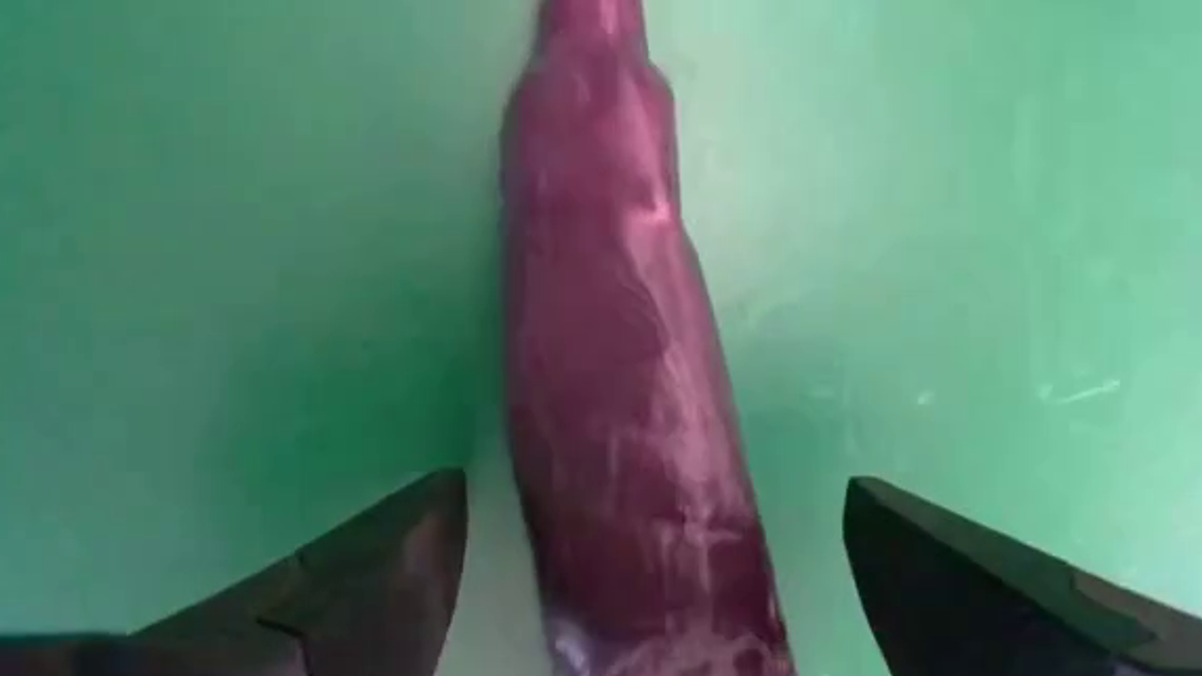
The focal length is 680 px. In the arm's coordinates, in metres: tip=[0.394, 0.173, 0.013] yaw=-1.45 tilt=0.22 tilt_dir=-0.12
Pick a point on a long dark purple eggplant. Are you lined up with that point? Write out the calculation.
Long dark purple eggplant: at (630, 422)
Where the gripper would land: (667, 497)
Error right in the picture ≈ -0.007 m
Error up in the picture ≈ 0.015 m
Picture right, in the arm's axes = (cos(yaw), sin(yaw)) = (cos(-1.45), sin(-1.45)) = (0.121, -0.993)
Picture up, in the arm's axes = (-sin(yaw), cos(yaw)) = (0.993, 0.121)
Move = error right * picture right + error up * picture up = -0.007 * (0.121, -0.993) + 0.015 * (0.993, 0.121) = (0.014, 0.009) m
New position = tip + move = (0.394, 0.173) + (0.014, 0.009) = (0.408, 0.182) m
Distance to move = sqrt(0.014^2 + 0.009^2) = 0.017 m
Lined up (within 0.02 m)? 0.017 < 0.02, so yes
